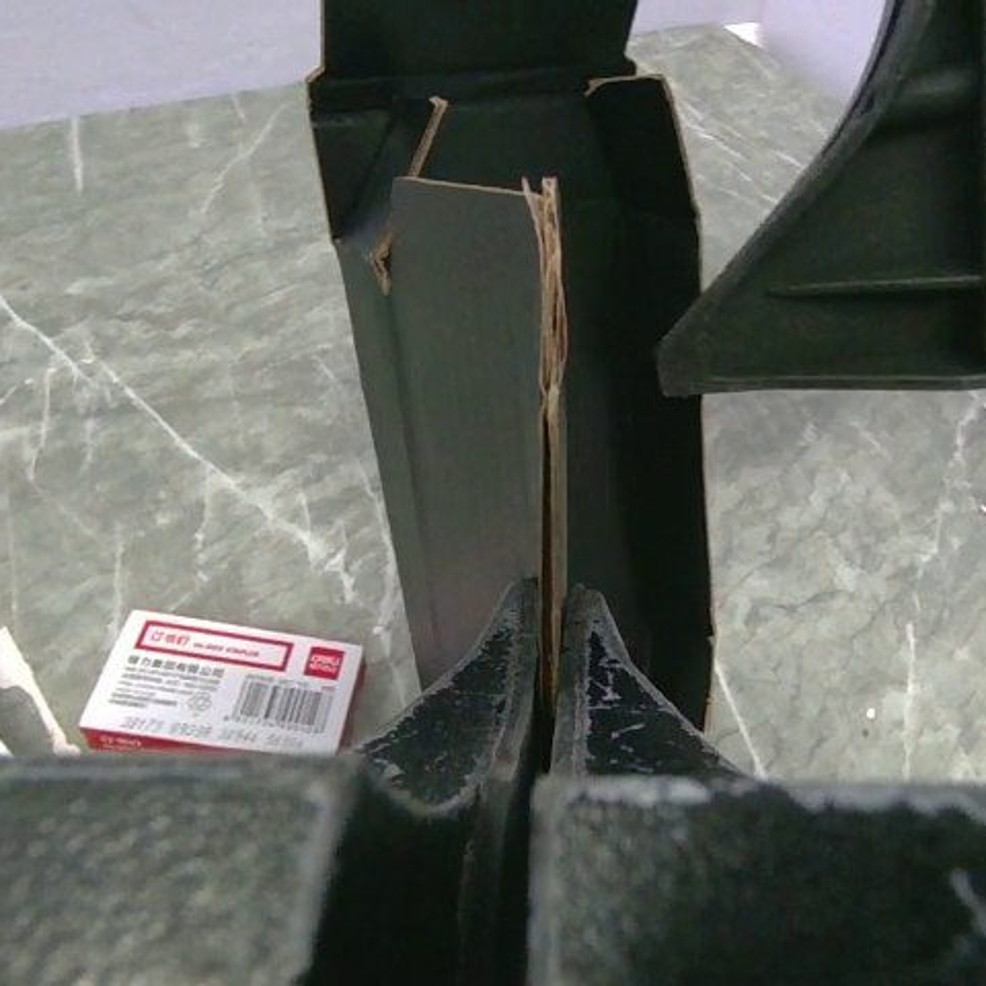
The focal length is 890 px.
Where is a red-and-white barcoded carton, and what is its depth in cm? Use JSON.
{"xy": [210, 687], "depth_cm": 24.9}
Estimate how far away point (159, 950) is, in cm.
3.0
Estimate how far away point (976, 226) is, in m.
0.189
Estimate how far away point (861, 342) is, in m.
0.209
